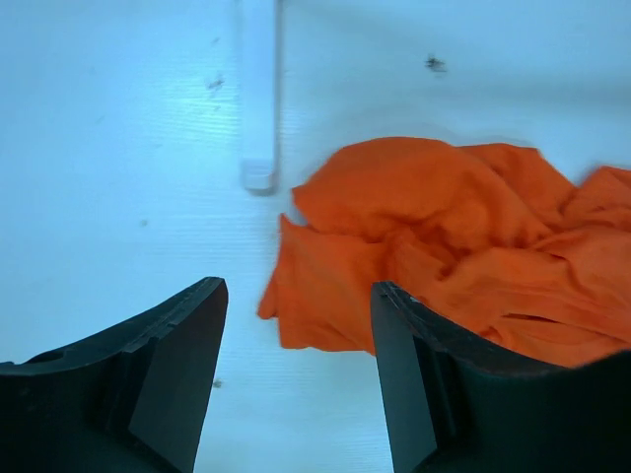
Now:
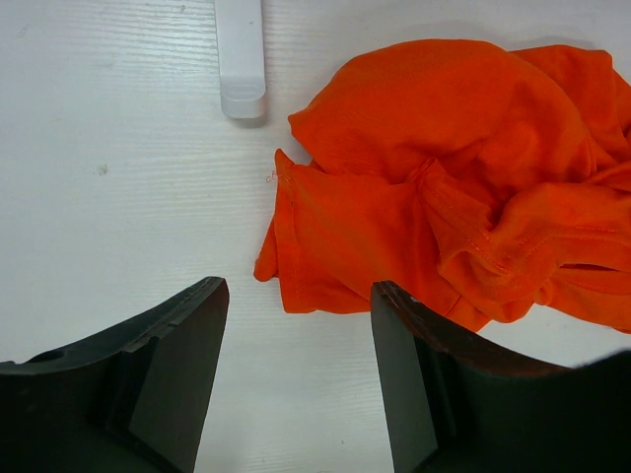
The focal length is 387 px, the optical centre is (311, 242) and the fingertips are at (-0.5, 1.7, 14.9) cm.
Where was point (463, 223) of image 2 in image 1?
[424, 276]
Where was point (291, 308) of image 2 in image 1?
[287, 344]
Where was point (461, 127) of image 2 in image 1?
[423, 202]
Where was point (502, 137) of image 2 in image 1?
[457, 211]
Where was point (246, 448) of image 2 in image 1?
out of view
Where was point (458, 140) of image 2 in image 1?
[421, 212]
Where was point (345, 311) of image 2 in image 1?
[333, 349]
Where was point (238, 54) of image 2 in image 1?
[256, 141]
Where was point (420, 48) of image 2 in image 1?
[391, 143]
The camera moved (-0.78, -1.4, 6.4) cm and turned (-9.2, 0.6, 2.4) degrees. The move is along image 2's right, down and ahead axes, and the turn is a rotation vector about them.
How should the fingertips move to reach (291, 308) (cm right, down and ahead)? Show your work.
Match in image 1: (287, 344)
Lens distortion: small
Corrected for the turn = (287, 344) rotated by (9.2, -0.6, -2.4) degrees = (287, 281)
Parallax in y = 281 - 308 = -27 px
Pixels from centre = 281 - 242 = 39 px
Depth = (focal length * move down - pixels from centre * move ahead) / parallax = (387 * (-1.4) - 39 * 6.4) / (-27) = (-541.8 - 249.6) / (-27) = -791.4 / (-27) = 29.3 cm
Right of the camera = (x - centre x) * depth / focal length = (291 - 311) * 29.3 / 387 = -1.5 cm
Down from the camera = (y - centre y) * depth / focal length = (308 - 242) * 29.3 / 387 = 5.0 cm
Offset = (right, down, depth) - fingertips = (-1.5, 5.0, 29.3) - (-0.5, 1.7, 14.9) = (-1.0, 3.3, 14.4) cm
Would the fingertips close on that exact spot? no
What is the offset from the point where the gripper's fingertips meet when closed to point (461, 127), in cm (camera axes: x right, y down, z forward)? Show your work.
Match in image 1: (423, 202)
Lens distortion: small
Corrected for the turn = (423, 202) rotated by (9.2, -0.6, -2.4) degrees = (419, 133)
Parallax in x = 419 - 461 = -42 px
Pixels from centre = 419 - 311 = 108 px
Depth = (focal length * move right - pixels from centre * move ahead) / parallax = (387 * (-0.78) - 108 * 6.4) / (-42) = (-301.86 - 691.2) / (-42) = -993.06 / (-42) = 23.6 cm
Right of the camera ≈ 9.3 cm
Down from the camera ≈ -7.1 cm
Offset = (right, down, depth) - fingertips = (9.3, -7.1, 23.6) - (-0.5, 1.7, 14.9) = (9.8, -8.8, 8.7) cm
Would the fingertips close on that exact spot? no
